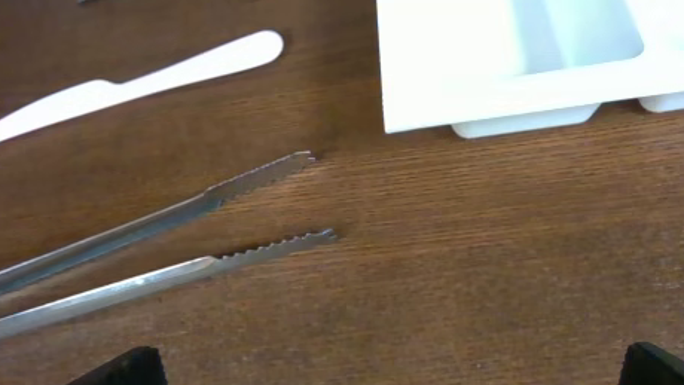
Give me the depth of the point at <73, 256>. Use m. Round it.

0.23 meters

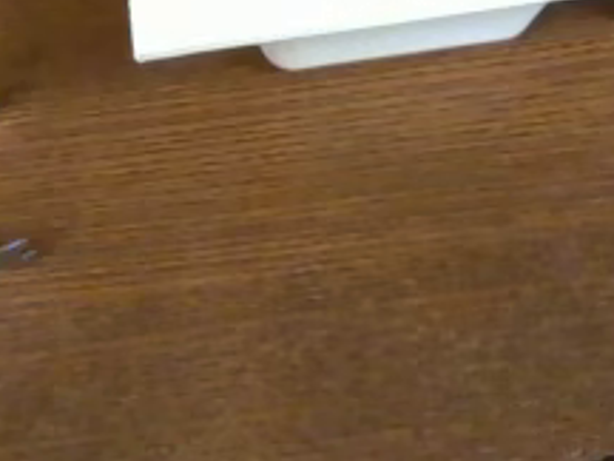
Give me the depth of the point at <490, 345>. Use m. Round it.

0.19 meters

